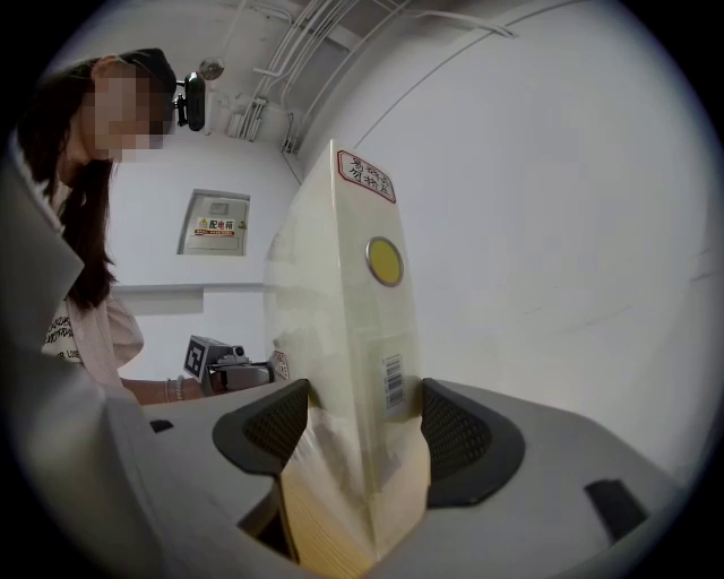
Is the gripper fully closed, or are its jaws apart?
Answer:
The jaws are apart, with a pale package between them.
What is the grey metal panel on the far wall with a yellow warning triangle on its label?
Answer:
An electrical distribution box
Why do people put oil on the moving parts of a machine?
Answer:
Oil reduces friction and wear between the moving parts.
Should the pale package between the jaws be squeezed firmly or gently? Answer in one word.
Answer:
Gently
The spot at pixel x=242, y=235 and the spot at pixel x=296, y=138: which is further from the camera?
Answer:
The spot at pixel x=296, y=138.
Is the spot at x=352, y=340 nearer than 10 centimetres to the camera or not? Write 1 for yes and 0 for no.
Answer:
1
